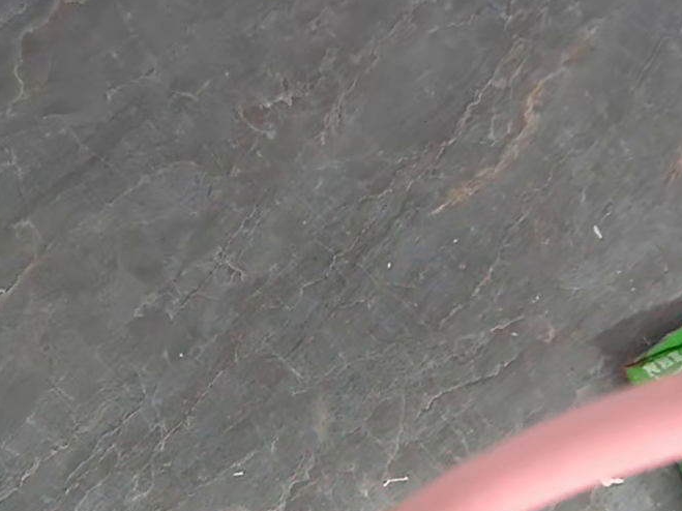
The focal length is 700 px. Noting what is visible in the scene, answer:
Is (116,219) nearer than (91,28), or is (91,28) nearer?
(116,219)

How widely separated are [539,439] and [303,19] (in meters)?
0.432

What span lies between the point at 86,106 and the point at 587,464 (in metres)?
0.411

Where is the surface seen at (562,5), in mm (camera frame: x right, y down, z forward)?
(153, -158, 519)

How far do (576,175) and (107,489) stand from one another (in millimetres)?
350

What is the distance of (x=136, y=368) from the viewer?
0.384m

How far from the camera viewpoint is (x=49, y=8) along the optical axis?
17.39 inches

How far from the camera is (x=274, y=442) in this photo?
38.6 centimetres

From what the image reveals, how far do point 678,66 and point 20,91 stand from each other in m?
0.442

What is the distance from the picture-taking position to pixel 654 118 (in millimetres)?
505

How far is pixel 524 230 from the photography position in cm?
45.9

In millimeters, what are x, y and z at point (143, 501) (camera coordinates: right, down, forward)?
(-109, 128, 362)

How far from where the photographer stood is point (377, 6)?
0.488m

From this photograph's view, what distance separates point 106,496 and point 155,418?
0.156 feet

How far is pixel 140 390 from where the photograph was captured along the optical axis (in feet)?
1.249

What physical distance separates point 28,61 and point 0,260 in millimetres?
118

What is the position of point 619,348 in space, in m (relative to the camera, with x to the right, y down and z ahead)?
(0.176, 0.058, 0.446)

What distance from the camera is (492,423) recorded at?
0.415 metres

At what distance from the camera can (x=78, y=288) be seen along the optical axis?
392mm
